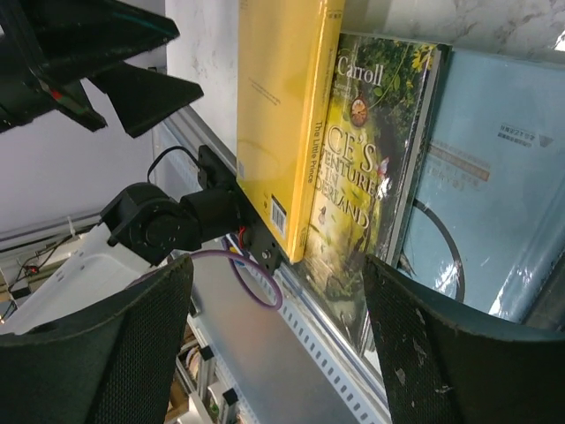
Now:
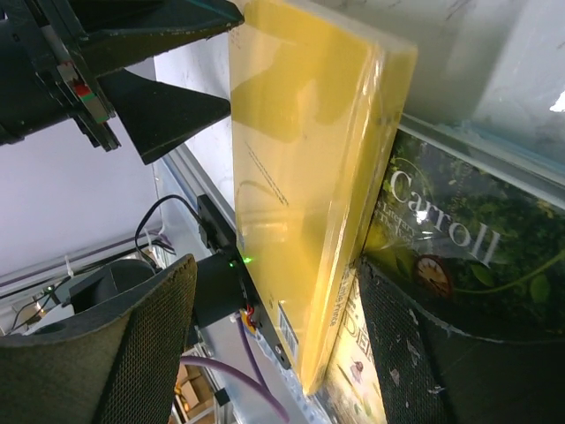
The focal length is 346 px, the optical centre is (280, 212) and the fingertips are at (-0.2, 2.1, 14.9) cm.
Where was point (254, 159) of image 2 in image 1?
[254, 86]
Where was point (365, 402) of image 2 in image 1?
[327, 236]
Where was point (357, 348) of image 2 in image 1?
[322, 197]
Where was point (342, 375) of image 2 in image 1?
[312, 230]
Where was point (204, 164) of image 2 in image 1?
[206, 118]
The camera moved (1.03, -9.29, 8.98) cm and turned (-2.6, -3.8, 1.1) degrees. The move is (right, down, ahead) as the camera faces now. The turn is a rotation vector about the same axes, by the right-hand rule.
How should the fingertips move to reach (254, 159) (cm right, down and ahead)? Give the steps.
Same point in image 1: (254, 86)
Lens distortion: small
With the camera's turn undone = (254, 86) rotated by (2.6, 3.8, -1.1) degrees = (274, 69)
Shift in y = 69 − 159 = -90 px
Pixels from centre = 69 − 212 = -143 px
Depth = (focal length × move down − pixels from centre × move ahead) ÷ shift = (346 × (-9.29) − (-143) × 8.98) ÷ (-90) = (-3214.34 − (-1284.14)) ÷ (-90) = -1930.2 ÷ (-90) = 21.4 cm
Right of the camera = (x − centre x) × depth ÷ focal length = (254 − 280) × 21.4 ÷ 346 = -1.6 cm
Down from the camera = (y − centre y) × depth ÷ focal length = (159 − 212) × 21.4 ÷ 346 = -3.3 cm
Offset = (right, down, depth) − fingertips = (-1.6, -3.3, 21.4) − (-0.2, 2.1, 14.9) = (-1.4, -5.4, 6.5) cm
Between the fingers? no
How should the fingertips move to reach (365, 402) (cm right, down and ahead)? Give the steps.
Same point in image 1: (327, 236)
Lens distortion: small
With the camera's turn undone = (327, 236) rotated by (2.6, 3.8, -1.1) degrees = (351, 219)
Shift in y = 219 − 402 = -183 px
Pixels from centre = 219 − 212 = 7 px
Depth = (focal length × move down − pixels from centre × move ahead) ÷ shift = (346 × (-9.29) − 7 × 8.98) ÷ (-183) = (-3214.34 − 62.86) ÷ (-183) = -3277.2 ÷ (-183) = 17.9 cm
Right of the camera = (x − centre x) × depth ÷ focal length = (365 − 280) × 17.9 ÷ 346 = 4.4 cm
Down from the camera = (y − centre y) × depth ÷ focal length = (402 − 212) × 17.9 ÷ 346 = 9.8 cm
Offset = (right, down, depth) − fingertips = (4.4, 9.8, 17.9) − (-0.2, 2.1, 14.9) = (4.6, 7.7, 3.0) cm
Between the fingers? no
